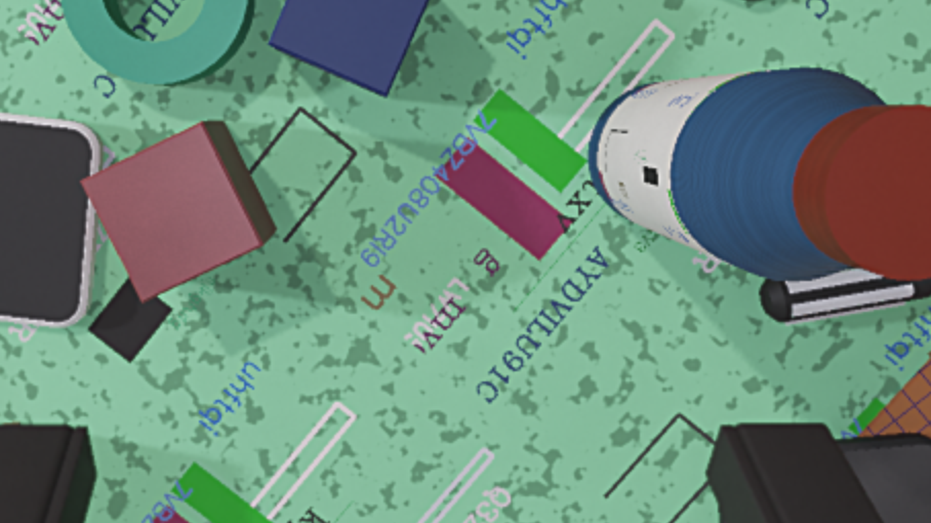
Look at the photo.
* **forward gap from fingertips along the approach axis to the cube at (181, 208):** 0.139 meters
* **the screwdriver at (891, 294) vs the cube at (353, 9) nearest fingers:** the cube
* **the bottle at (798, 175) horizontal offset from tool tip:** right by 0.075 meters
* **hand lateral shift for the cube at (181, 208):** left by 0.055 meters
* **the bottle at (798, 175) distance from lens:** 0.174 meters
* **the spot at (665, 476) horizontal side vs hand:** right
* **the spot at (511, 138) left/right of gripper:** right
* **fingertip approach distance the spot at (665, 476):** 0.126 meters
